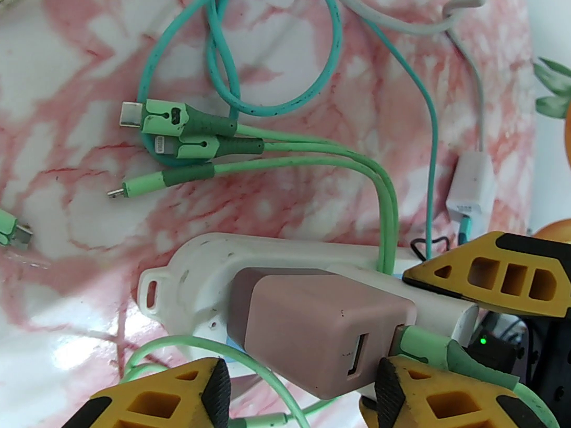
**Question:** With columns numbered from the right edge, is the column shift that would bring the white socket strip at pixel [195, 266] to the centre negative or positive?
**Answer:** Negative

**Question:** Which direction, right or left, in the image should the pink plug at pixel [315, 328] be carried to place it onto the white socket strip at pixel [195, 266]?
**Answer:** Left

